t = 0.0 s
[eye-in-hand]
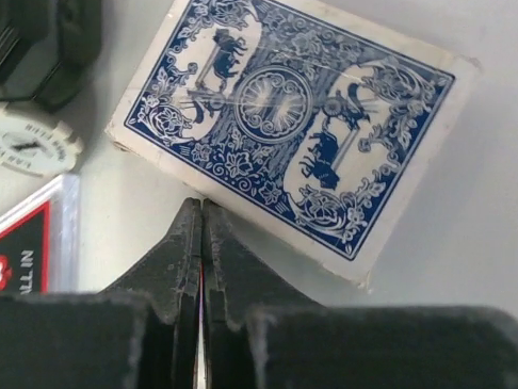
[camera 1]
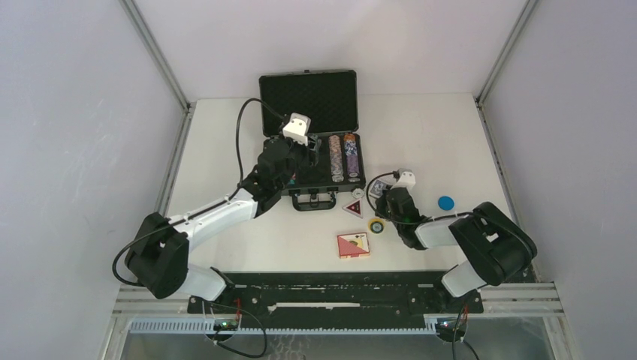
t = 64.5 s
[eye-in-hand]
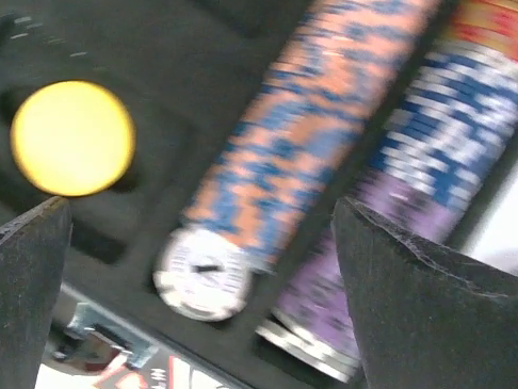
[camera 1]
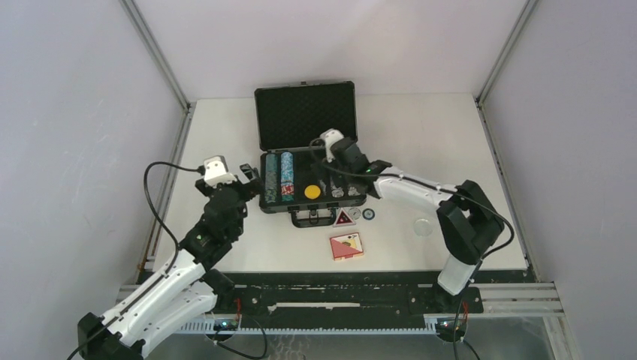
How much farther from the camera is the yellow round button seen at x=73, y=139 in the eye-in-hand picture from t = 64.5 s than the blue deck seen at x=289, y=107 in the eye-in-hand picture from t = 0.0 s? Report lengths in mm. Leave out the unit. 66
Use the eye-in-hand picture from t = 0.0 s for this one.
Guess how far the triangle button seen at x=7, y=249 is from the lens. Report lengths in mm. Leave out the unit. 168
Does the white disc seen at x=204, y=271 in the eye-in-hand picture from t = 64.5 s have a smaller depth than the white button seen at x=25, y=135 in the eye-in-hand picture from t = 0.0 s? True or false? false
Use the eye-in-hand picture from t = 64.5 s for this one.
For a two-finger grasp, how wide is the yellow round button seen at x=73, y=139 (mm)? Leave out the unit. 53
